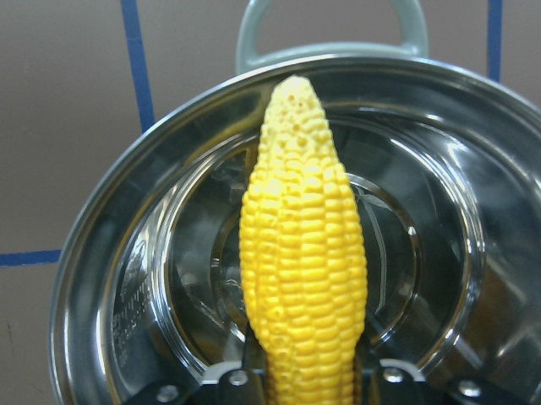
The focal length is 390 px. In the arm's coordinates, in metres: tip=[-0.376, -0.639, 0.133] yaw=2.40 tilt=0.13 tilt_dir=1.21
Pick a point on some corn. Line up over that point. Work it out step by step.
Corn: pixel (303, 261)
Where the gripper would land: (303, 343)
Error right in the image: about -0.004 m
Error up in the image: about 0.048 m
Image right, in the arm's axes = (cos(yaw), sin(yaw)) = (cos(2.40), sin(2.40)) = (-0.737, 0.675)
Image up, in the arm's axes = (-sin(yaw), cos(yaw)) = (-0.675, -0.737)
Move = error right * image right + error up * image up = -0.004 * (-0.737, 0.675) + 0.048 * (-0.675, -0.737) = (-0.029, -0.038) m
New position = tip + move = (-0.376, -0.639) + (-0.029, -0.038) = (-0.405, -0.677) m
Length of the move = sqrt((-0.029)^2 + (-0.038)^2) = 0.048 m
Lined up already (within 0.02 m)? 0.048 >= 0.02, so no
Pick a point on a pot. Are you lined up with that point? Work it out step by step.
Pot: pixel (433, 177)
Where the gripper would land: (303, 343)
Error right in the image: about 0.081 m
Error up in the image: about 0.057 m
Image right, in the arm's axes = (cos(yaw), sin(yaw)) = (cos(2.40), sin(2.40)) = (-0.737, 0.675)
Image up, in the arm's axes = (-sin(yaw), cos(yaw)) = (-0.675, -0.737)
Move = error right * image right + error up * image up = 0.081 * (-0.737, 0.675) + 0.057 * (-0.675, -0.737) = (-0.098, 0.013) m
New position = tip + move = (-0.376, -0.639) + (-0.098, 0.013) = (-0.474, -0.626) m
Length of the move = sqrt((-0.098)^2 + 0.013^2) = 0.099 m
Lined up (within 0.02 m)? 0.099 >= 0.02, so no
